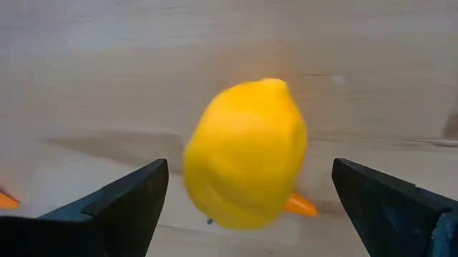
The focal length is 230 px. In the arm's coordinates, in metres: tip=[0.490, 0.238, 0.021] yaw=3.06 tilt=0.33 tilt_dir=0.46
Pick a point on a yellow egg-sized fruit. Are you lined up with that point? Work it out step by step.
Yellow egg-sized fruit: pixel (246, 154)
Going straight down, the gripper lands at: (255, 168)
Gap right in the picture ≈ 0.001 m
Gap up in the picture ≈ 0.024 m
Picture right, in the arm's axes = (cos(yaw), sin(yaw)) = (cos(3.06), sin(3.06)) = (-0.997, 0.082)
Picture up, in the arm's axes = (-sin(yaw), cos(yaw)) = (-0.082, -0.997)
Move = gap right · picture right + gap up · picture up = 0.001 · (-0.997, 0.082) + 0.024 · (-0.082, -0.997) = (-0.003, -0.024) m
New position = tip + move = (0.490, 0.238) + (-0.003, -0.024) = (0.487, 0.214) m
Distance to move = √((-0.003)² + (-0.024)²) = 0.024 m
Lined up (within 0.02 m)? 0.024 ≥ 0.02, so no
